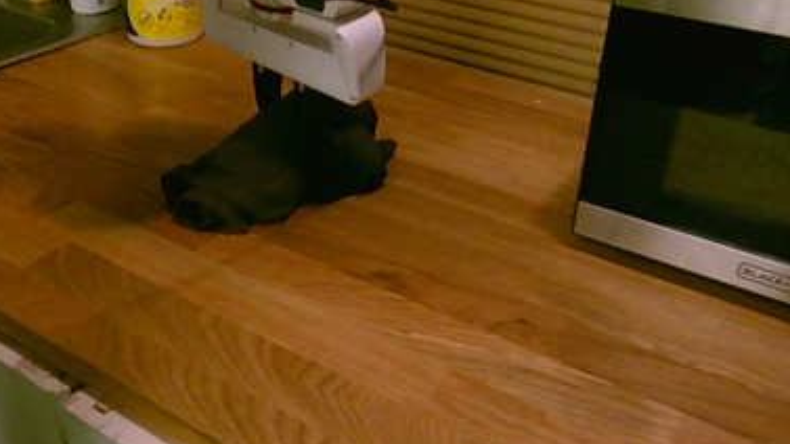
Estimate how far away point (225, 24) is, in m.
0.756
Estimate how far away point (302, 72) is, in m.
0.709
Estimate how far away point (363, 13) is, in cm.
65.9
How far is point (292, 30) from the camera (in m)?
0.700
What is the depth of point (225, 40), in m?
0.766
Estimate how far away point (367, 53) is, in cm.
66.1
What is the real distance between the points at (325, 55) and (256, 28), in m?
0.083
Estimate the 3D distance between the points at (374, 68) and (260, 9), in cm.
10.9
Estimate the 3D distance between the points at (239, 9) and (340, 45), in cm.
12.7
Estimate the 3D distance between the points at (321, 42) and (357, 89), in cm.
5.0
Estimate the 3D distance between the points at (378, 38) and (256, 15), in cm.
12.2
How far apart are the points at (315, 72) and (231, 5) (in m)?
0.110
